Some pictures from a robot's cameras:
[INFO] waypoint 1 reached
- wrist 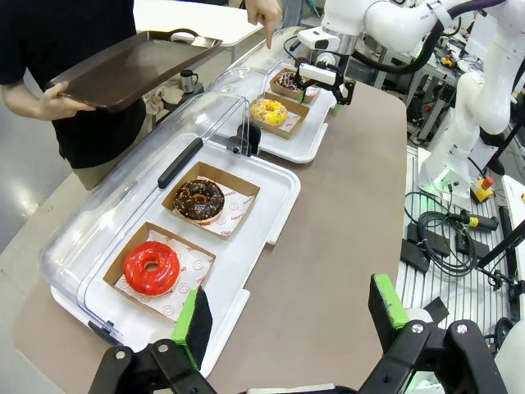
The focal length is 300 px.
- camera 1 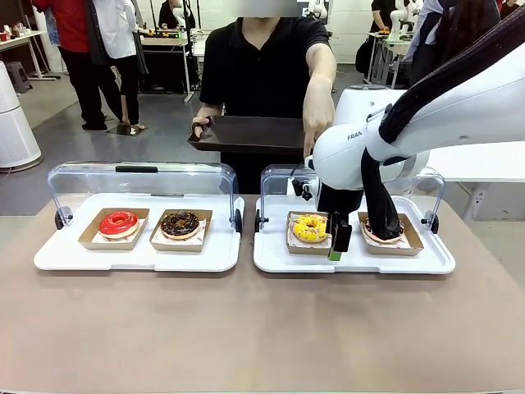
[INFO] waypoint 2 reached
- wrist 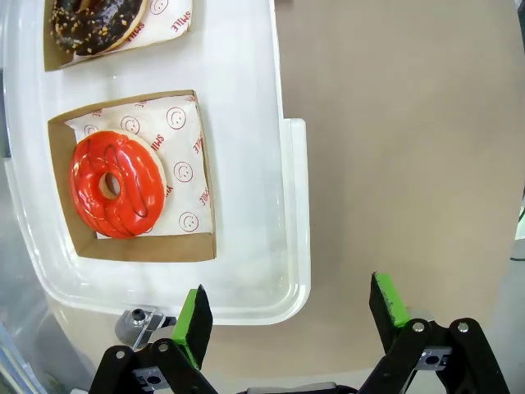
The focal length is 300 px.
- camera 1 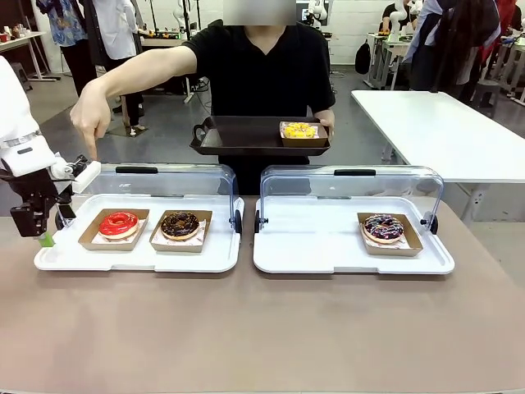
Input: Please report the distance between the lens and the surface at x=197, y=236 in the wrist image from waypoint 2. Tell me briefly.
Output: Somewhere near 0.255 metres.
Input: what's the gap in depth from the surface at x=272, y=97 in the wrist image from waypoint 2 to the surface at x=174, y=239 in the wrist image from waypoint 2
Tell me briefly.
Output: Approximately 0.043 metres.
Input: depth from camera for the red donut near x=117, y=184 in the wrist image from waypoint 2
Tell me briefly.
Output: 0.228 metres or so.
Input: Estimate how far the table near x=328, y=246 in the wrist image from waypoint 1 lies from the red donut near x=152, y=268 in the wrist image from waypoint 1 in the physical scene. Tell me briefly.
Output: Close to 0.320 metres.
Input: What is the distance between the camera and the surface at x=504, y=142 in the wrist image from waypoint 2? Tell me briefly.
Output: 0.222 metres.
